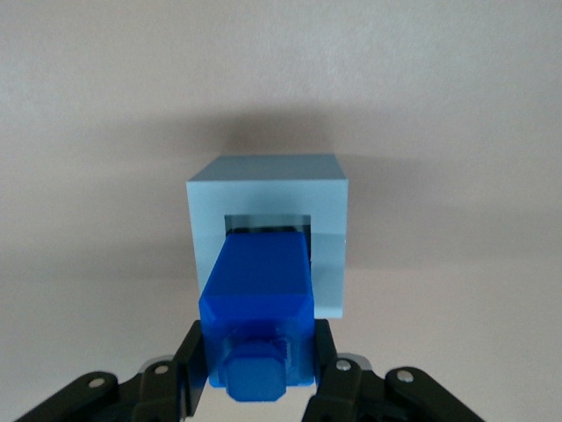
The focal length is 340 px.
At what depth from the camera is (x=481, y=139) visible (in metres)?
0.250

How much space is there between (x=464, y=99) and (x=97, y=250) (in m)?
0.321

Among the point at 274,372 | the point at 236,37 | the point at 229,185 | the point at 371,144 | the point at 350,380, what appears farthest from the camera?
the point at 371,144

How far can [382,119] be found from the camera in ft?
0.816

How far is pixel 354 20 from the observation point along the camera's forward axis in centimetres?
22.8

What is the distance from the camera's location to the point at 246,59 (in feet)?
0.783

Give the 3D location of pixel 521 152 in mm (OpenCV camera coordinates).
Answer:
(178, -44, 252)

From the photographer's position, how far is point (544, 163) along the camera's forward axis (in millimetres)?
254

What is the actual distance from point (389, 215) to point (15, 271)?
336 mm

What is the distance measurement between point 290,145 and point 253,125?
32 mm

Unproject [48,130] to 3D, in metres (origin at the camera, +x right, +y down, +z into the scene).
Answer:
(-0.184, -0.063, 0.262)

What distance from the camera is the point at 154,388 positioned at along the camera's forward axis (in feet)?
0.320

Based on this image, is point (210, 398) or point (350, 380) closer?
point (350, 380)

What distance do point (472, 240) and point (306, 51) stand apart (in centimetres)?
20.0

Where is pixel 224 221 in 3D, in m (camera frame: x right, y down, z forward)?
(-0.035, 0.006, 0.196)

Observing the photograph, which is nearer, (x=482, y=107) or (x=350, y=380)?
(x=350, y=380)

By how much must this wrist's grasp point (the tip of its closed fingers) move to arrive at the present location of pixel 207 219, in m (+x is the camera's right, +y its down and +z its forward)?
(-0.035, -0.049, 0.041)

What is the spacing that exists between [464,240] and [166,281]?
0.852 ft

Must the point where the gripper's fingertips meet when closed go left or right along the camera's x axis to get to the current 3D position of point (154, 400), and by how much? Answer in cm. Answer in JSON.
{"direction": "left", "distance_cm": 2.6}

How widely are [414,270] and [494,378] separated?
14.9 centimetres

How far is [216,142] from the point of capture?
10.23 inches

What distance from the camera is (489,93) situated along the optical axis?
0.785 ft

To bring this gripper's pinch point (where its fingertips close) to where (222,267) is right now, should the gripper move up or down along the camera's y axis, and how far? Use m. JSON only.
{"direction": "up", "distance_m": 0.027}

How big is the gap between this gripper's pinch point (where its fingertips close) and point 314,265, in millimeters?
60

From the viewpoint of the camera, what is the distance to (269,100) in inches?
9.75

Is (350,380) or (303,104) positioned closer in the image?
(350,380)

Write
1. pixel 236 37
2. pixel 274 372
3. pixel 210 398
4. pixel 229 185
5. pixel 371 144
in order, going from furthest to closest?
pixel 210 398 → pixel 371 144 → pixel 236 37 → pixel 229 185 → pixel 274 372
